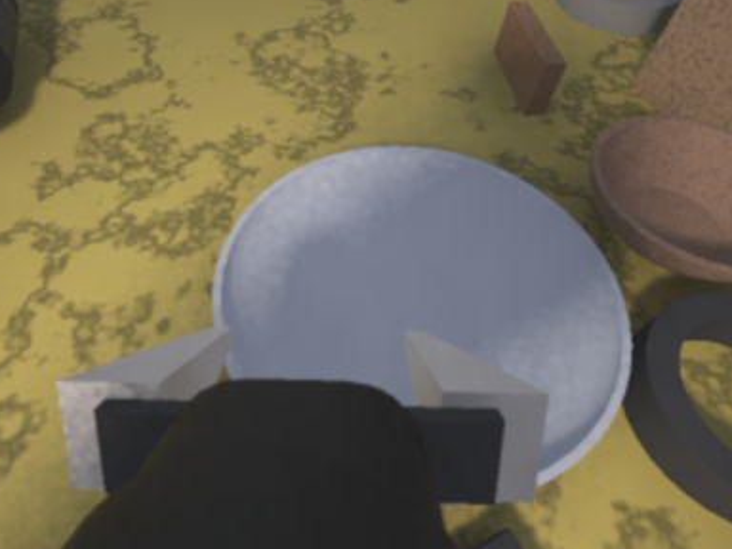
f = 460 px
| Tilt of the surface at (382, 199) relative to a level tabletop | 22° |
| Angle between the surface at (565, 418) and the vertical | 57° |
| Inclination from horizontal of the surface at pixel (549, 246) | 31° |
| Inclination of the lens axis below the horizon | 55° |
